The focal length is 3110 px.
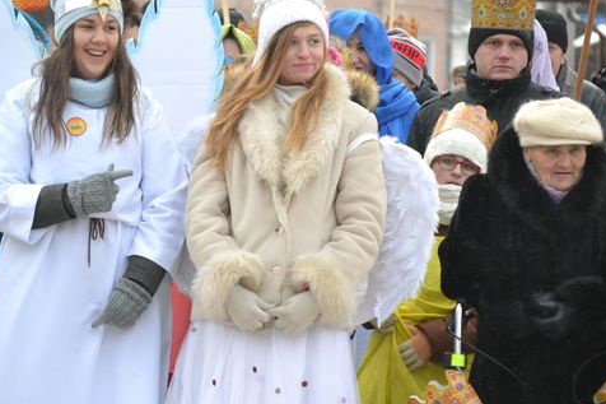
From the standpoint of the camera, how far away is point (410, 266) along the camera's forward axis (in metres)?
11.6

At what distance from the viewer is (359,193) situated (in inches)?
437

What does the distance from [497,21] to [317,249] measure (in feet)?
11.7

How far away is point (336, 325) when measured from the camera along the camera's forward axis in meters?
10.9

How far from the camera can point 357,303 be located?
1136 cm

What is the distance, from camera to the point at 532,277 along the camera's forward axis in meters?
11.1

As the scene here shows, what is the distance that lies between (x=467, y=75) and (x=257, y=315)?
4005mm

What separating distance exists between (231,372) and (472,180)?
47.5 inches

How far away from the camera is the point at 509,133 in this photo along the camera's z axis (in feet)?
37.5

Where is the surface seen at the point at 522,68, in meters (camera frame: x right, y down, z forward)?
(1.00, -0.61, 14.23)

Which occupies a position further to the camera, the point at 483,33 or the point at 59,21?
the point at 483,33

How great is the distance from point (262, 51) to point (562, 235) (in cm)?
136

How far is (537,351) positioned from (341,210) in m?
0.86

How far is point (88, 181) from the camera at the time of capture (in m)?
11.4

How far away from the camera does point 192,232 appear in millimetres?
11165

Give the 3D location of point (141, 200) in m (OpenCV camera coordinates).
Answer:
(-0.63, 0.00, 12.08)

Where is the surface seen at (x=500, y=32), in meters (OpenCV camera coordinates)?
(0.91, -0.78, 14.29)

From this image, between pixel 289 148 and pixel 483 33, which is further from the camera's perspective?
pixel 483 33

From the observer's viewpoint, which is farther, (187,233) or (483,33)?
(483,33)

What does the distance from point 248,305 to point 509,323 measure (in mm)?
966

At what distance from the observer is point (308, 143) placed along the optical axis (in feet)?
36.5
